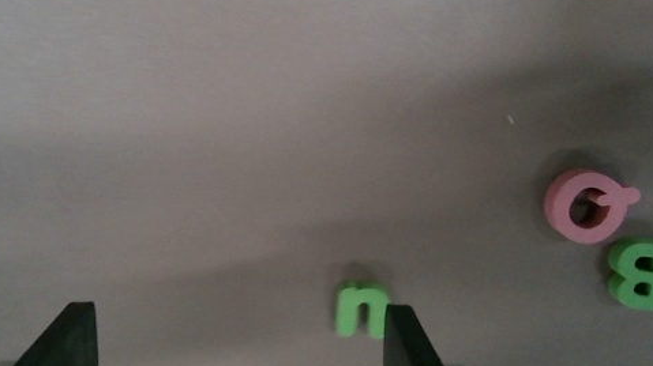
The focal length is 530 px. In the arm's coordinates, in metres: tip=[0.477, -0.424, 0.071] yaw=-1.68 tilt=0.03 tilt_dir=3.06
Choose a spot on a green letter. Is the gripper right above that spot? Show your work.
Green letter: at (642, 261)
Going straight down, the gripper lands at: (250, 254)
Error right in the image ~ 0.180 m
Error up in the image ~ -0.006 m
Image right, in the arm's axes = (cos(yaw), sin(yaw)) = (cos(-1.68), sin(-1.68)) = (-0.109, -0.994)
Image up, in the arm's axes = (-sin(yaw), cos(yaw)) = (0.994, -0.109)
Move = error right * image right + error up * image up = 0.180 * (-0.109, -0.994) + (-0.006) * (0.994, -0.109) = (-0.026, -0.178) m
Goal = tip + move = (0.477, -0.424) + (-0.026, -0.178) = (0.451, -0.602) m
Distance to move = sqrt((-0.026)**2 + (-0.178)**2) = 0.180 m
Lined up (within 0.02 m)? 0.180 >= 0.02, so no
